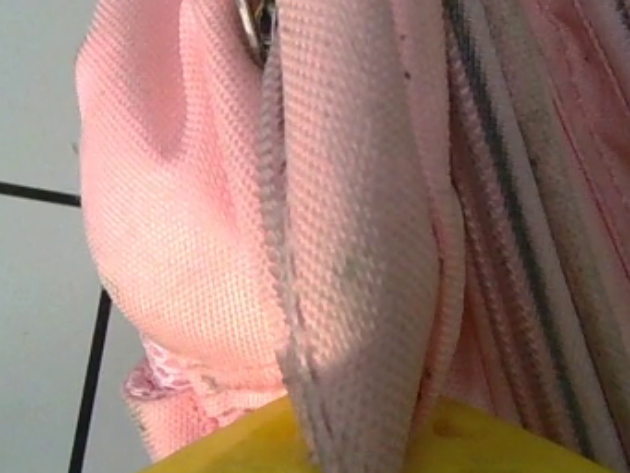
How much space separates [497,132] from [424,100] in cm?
1.9

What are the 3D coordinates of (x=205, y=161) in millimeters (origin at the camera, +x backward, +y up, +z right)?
(-88, 9, -13)

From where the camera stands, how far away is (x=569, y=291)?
3.65 inches

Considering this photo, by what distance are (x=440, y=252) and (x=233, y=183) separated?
0.024 m

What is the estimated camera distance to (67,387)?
9.35 inches

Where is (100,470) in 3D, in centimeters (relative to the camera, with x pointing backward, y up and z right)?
(-23.9, -7.2, -6.7)

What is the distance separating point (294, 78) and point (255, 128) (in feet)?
0.035

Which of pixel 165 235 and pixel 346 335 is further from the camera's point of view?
pixel 165 235

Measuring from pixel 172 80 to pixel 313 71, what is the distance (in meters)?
0.032

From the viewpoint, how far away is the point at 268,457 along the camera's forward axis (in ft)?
0.246

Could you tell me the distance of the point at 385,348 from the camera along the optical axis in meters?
0.066

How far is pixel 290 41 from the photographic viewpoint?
6.9 centimetres

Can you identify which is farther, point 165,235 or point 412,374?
point 165,235

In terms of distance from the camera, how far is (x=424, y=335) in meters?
0.069

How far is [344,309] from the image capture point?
0.066 m

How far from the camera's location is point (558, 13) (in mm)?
103

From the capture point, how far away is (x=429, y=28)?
71 millimetres

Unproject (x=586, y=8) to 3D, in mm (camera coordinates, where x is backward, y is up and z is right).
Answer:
(-101, 33, 39)

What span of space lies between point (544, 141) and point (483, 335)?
0.086 feet

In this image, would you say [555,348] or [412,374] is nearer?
[412,374]

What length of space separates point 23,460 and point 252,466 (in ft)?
0.600
